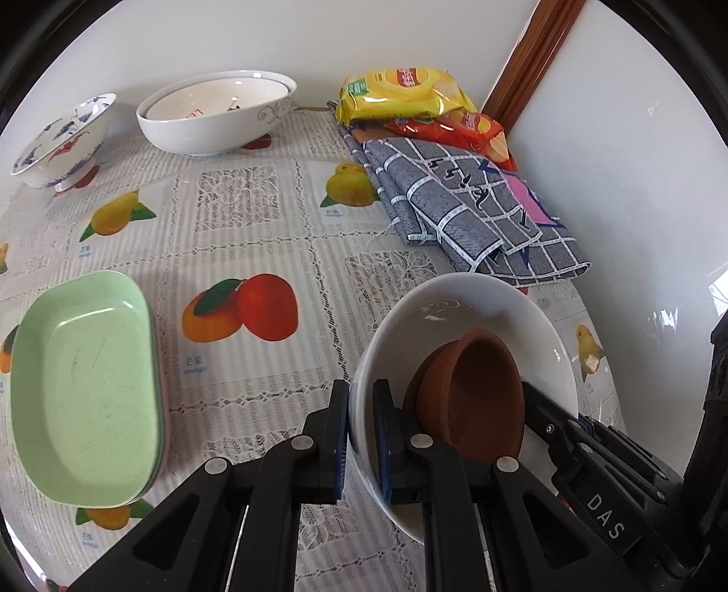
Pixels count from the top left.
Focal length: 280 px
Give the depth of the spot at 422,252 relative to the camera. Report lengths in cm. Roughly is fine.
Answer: 25 cm
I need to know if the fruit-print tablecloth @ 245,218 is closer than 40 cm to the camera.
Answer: yes
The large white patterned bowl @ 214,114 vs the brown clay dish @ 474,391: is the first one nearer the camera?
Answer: no
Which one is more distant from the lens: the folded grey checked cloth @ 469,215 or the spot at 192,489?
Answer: the folded grey checked cloth @ 469,215
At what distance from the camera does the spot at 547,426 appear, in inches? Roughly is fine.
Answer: 4 in
